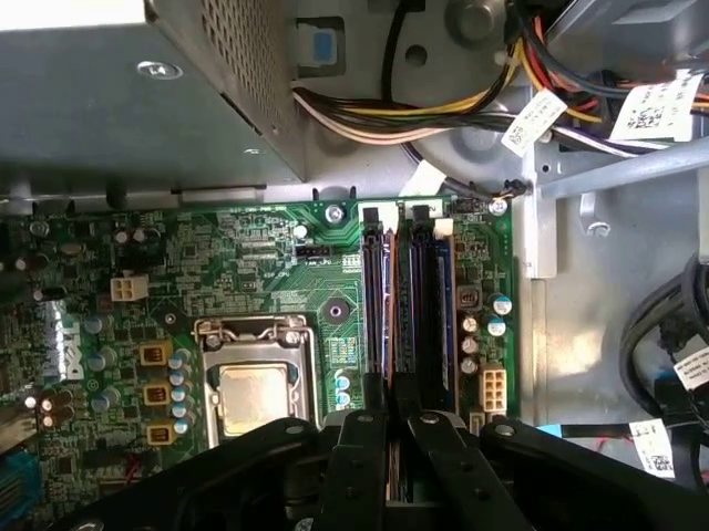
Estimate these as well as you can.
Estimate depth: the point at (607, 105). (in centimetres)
17.4 cm
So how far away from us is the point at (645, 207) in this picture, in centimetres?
21.0 cm
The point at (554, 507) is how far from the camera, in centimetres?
9.5 cm
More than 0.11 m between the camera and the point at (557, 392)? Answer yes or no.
yes
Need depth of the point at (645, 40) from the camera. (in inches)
6.0 in
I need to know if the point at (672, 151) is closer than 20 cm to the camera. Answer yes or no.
yes
